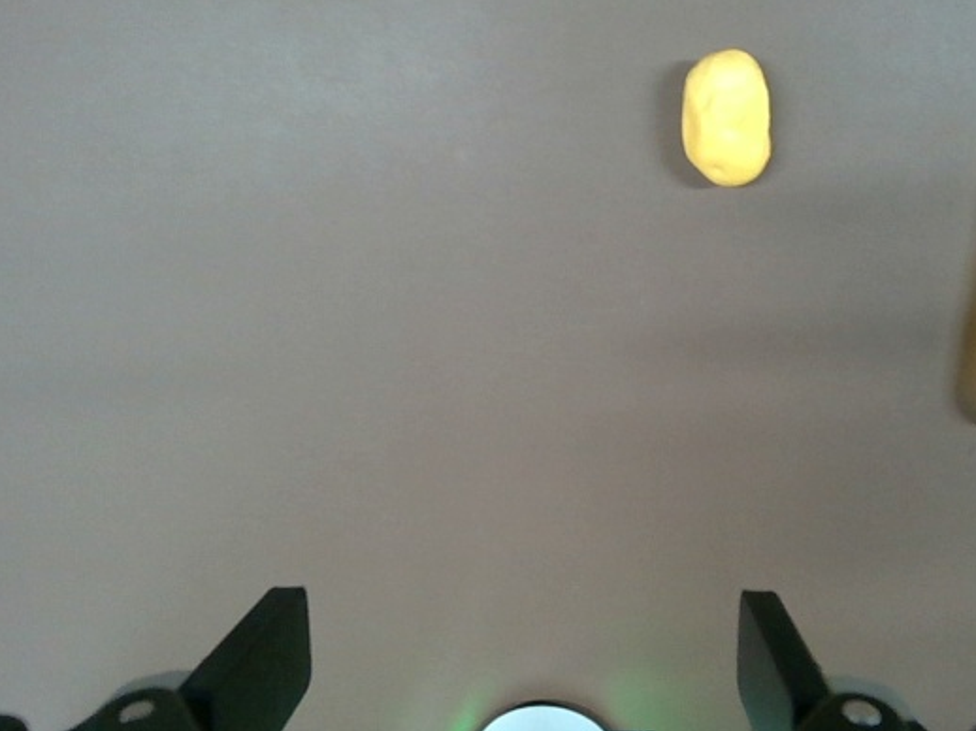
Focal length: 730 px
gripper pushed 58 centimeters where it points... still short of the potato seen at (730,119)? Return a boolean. false
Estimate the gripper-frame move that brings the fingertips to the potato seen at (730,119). 11.7 centimeters right, then 19.6 centimeters up, then 34.6 centimeters forward
